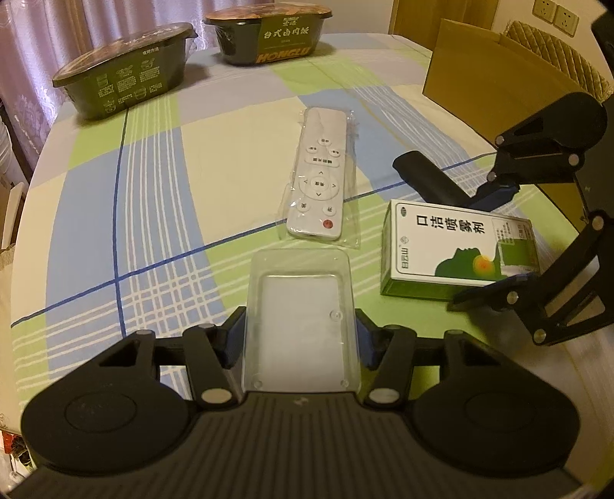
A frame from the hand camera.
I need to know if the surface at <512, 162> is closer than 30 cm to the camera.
yep

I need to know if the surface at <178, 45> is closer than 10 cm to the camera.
nope

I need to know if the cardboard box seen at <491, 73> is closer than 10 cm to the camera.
nope

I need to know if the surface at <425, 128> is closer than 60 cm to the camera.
yep

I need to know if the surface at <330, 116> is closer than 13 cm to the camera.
nope

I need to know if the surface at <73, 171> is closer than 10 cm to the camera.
nope

